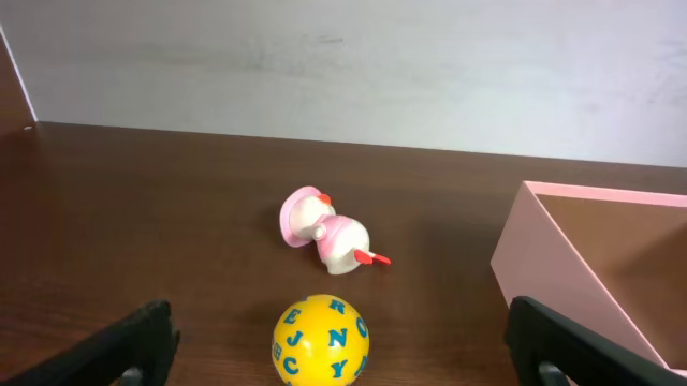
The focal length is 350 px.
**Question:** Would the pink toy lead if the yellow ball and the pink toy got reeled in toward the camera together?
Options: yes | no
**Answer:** no

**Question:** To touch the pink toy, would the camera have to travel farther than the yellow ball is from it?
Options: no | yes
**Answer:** yes

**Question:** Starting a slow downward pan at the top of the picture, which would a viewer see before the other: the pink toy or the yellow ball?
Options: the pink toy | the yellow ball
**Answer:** the pink toy

